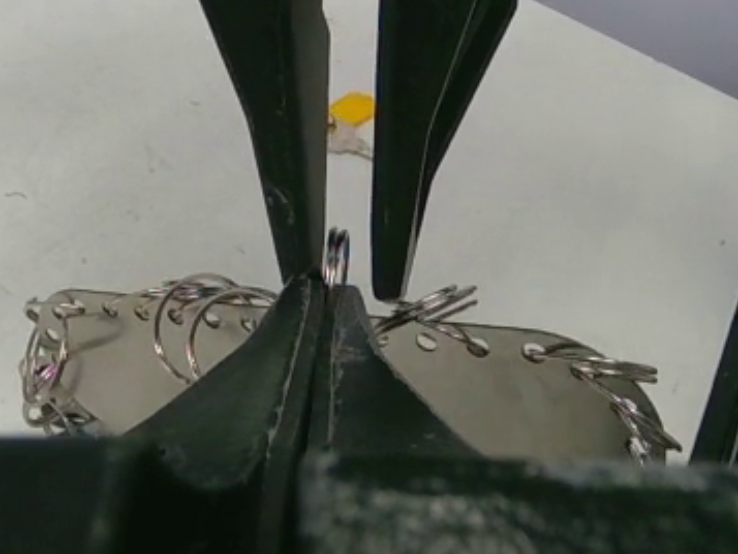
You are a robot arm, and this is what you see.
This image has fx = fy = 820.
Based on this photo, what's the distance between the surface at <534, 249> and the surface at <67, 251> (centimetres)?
24.1 centimetres
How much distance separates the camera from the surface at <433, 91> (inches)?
5.5 inches
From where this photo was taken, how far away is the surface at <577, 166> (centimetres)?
51.1 centimetres
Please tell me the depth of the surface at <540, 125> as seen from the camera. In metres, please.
0.532 metres
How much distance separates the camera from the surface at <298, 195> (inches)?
6.1 inches
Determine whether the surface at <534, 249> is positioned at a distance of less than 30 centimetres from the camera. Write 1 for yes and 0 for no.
0
